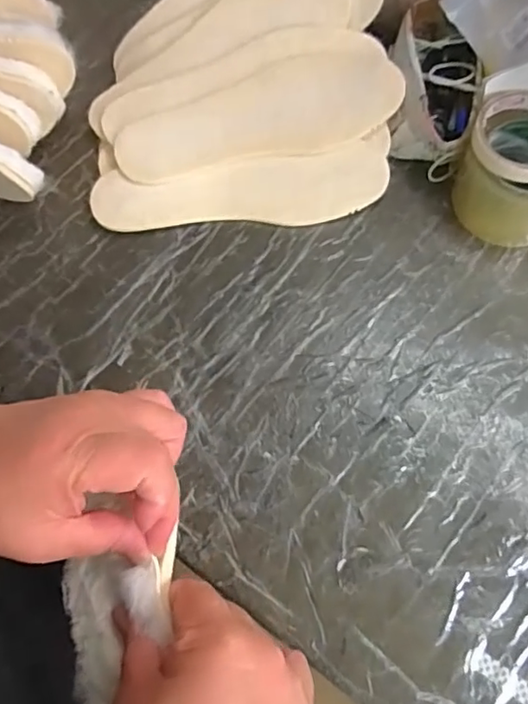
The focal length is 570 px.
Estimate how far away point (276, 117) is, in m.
0.54
